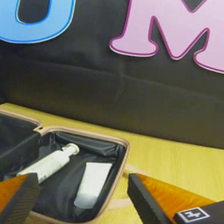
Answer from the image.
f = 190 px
Operator: At what distance from the camera does the yellow wooden table @ column 206, row 168 appear?
Robot: roughly 19.9 inches
Operator: At what distance from the camera does the white tube @ column 94, row 184 appear?
Robot: roughly 13.5 inches
Operator: At what distance from the camera does point column 164, row 105 appear?
Robot: roughly 21.5 inches
Operator: At what distance from the camera does the white pump bottle @ column 54, row 162 appear?
Robot: roughly 14.9 inches
